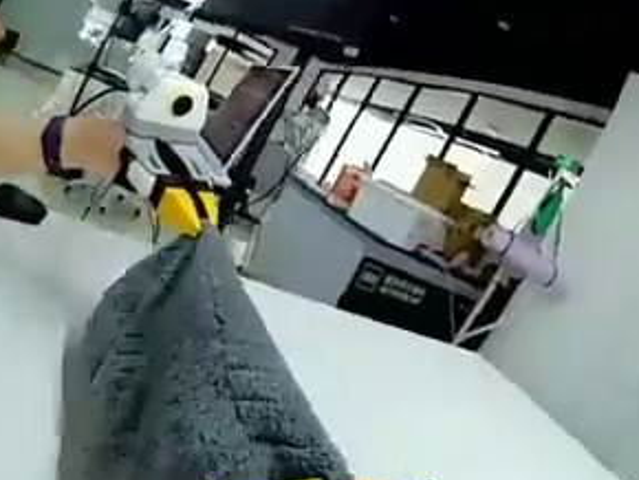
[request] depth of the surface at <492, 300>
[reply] The z-distance from the camera to the surface at <492, 300> is 9.0 feet.
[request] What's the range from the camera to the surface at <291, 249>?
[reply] The surface at <291, 249> lies at roughly 9.3 feet from the camera.
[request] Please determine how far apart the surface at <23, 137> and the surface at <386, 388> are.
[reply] Going straight from the surface at <23, 137> to the surface at <386, 388> covers 2.0 feet.
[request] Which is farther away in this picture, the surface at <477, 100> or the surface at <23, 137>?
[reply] Of the two, the surface at <477, 100> and the surface at <23, 137>, the farther is the surface at <477, 100>.
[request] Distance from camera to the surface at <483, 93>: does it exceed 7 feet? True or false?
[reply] true
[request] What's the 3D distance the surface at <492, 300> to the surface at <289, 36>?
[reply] Straight-line distance, the surface at <492, 300> to the surface at <289, 36>: 7.8 feet.
